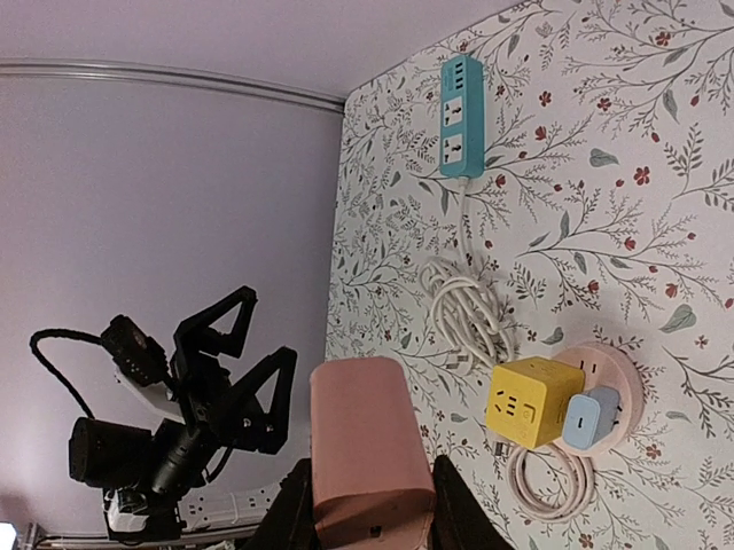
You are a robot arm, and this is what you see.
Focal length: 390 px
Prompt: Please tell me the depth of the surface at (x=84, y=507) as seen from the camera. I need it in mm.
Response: approximately 604 mm

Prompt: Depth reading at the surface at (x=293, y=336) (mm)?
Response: approximately 839 mm

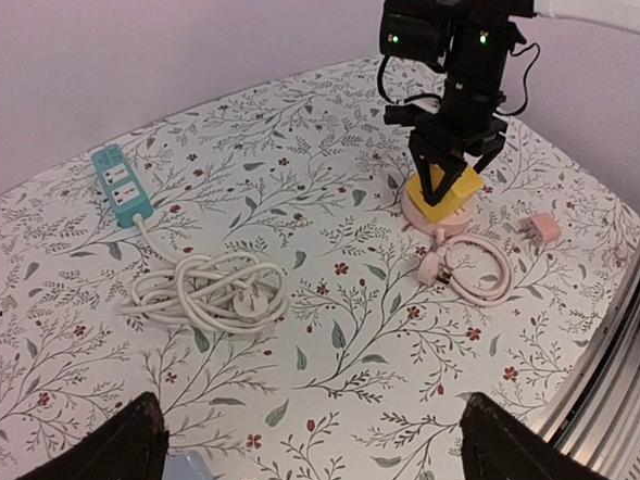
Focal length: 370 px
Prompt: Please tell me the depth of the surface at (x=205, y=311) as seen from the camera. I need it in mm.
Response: approximately 369 mm

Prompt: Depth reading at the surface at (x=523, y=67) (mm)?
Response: approximately 673 mm

